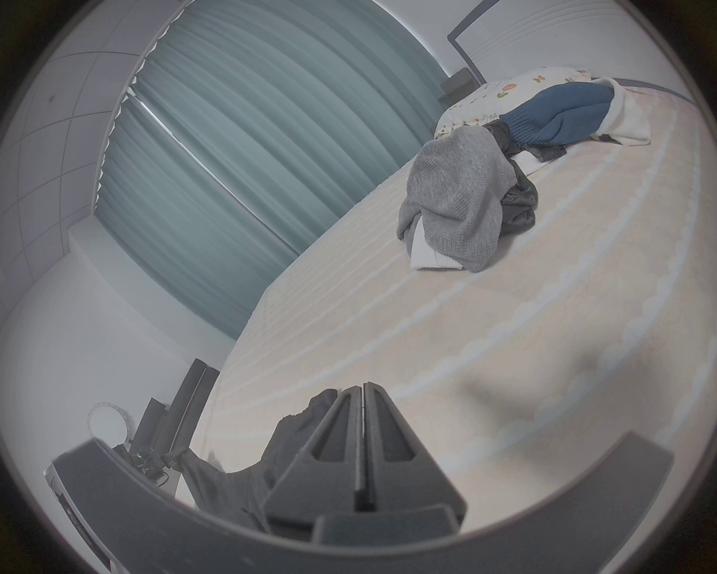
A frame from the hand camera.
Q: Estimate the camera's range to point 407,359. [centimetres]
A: 19.7 cm.
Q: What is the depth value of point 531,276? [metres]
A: 0.148 m.
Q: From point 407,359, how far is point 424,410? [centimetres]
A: 5.8 cm.
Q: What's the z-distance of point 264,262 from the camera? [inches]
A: 61.9 in.
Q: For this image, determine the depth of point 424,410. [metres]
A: 0.148 m.
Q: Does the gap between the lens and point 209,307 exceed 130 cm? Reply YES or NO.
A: YES.
